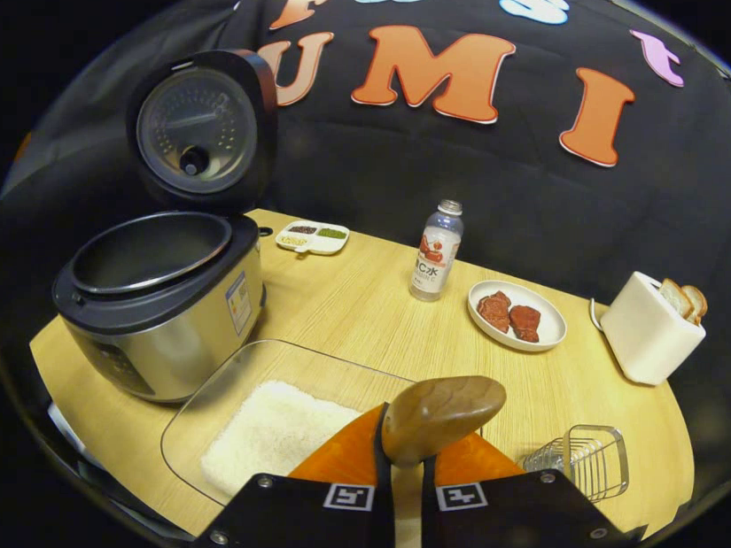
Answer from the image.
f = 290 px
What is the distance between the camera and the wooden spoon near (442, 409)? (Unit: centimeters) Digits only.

7.4

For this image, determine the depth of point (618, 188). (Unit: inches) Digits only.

17.6

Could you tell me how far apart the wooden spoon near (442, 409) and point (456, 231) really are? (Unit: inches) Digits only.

15.7

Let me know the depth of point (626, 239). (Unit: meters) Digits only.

0.488

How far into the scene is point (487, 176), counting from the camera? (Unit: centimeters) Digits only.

58.3

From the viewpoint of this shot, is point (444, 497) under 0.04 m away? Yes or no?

No

